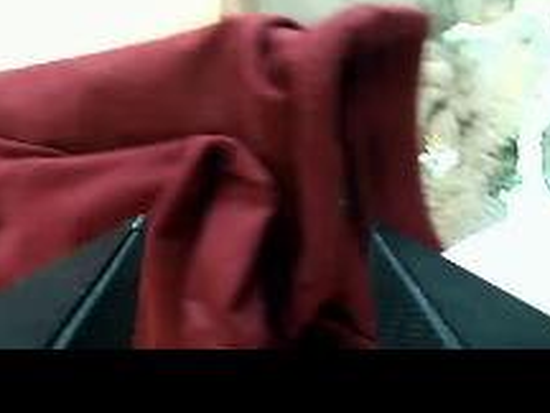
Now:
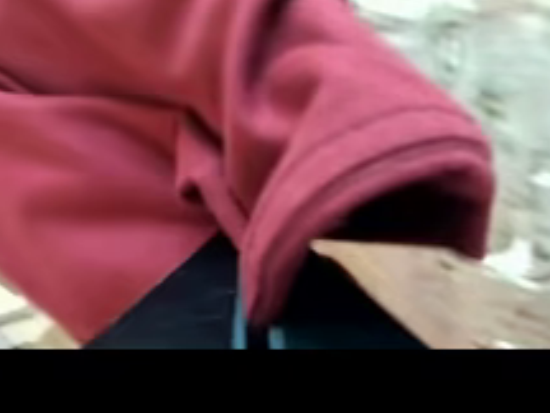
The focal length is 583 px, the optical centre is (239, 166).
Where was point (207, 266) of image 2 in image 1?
on the gripper
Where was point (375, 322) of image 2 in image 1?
on the gripper
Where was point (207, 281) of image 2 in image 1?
on the gripper
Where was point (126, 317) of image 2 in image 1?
on the gripper
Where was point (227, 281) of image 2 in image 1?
on the gripper
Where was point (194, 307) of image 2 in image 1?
on the gripper
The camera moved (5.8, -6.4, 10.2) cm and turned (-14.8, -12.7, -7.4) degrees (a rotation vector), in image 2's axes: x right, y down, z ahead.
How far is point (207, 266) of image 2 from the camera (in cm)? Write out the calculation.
Same point in image 1: it moves with the camera, so can't triangulate
Depth by eye ~ 12.9 cm
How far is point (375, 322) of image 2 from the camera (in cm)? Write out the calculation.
Same point in image 1: it moves with the camera, so can't triangulate
Depth by eye ~ 10.6 cm
